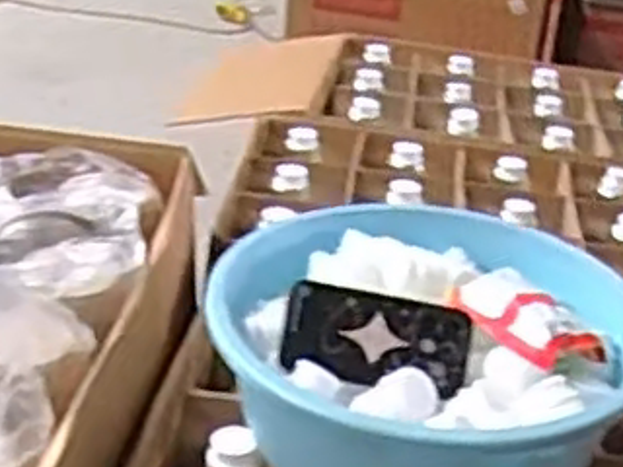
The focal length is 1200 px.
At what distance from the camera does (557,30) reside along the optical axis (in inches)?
107.70

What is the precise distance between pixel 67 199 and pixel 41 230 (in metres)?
0.060

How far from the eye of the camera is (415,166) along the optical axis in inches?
62.09

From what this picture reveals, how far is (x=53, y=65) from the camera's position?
2.848 meters

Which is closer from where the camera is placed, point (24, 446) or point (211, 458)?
point (24, 446)

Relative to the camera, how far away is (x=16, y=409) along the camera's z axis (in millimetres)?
918

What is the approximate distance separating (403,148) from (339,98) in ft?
0.721

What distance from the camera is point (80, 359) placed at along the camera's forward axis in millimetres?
1020

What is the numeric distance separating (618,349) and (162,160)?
0.591m

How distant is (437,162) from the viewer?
1642 millimetres

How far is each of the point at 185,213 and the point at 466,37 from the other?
1018 mm

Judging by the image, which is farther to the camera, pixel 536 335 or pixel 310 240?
pixel 310 240

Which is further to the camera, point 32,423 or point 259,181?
point 259,181

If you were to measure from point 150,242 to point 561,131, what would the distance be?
0.767 meters

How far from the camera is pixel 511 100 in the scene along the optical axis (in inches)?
72.88

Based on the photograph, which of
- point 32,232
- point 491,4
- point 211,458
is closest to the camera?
point 211,458

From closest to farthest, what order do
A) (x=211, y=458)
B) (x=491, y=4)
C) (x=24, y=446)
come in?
(x=24, y=446) → (x=211, y=458) → (x=491, y=4)

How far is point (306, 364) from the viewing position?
900 millimetres

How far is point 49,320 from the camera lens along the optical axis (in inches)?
40.61

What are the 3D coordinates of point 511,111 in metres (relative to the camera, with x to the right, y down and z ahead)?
(0.305, -0.186, 1.823)

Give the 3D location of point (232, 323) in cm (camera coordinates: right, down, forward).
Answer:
(-6.1, 7.0, 93.0)

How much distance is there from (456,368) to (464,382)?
1.5cm

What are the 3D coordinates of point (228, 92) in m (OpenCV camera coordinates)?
(-0.138, -0.236, 2.022)
